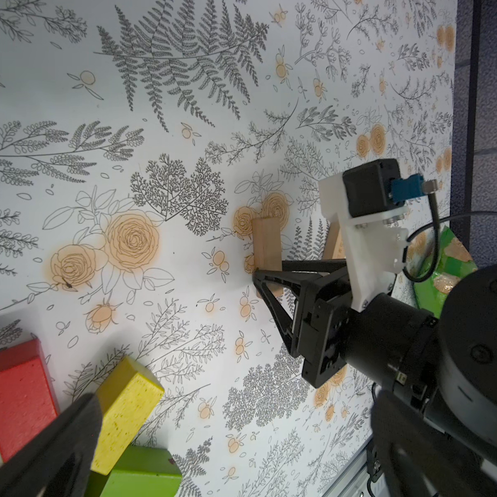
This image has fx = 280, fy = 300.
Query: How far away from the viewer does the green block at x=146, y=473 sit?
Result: Around 20.1cm.
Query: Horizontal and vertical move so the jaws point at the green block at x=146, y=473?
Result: Left 6.2cm, down 13.9cm.
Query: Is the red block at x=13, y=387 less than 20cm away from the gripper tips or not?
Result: Yep.
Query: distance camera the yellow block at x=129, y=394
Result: Around 18.7cm.
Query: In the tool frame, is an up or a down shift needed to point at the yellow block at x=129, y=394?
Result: Down.
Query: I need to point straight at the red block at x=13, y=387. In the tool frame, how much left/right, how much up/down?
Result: Left 11.8cm, down 4.3cm.
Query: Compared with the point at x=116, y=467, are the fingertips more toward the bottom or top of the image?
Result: Top.
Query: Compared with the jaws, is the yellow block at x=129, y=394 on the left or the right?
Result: Left.
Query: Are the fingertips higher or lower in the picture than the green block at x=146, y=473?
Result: Higher.
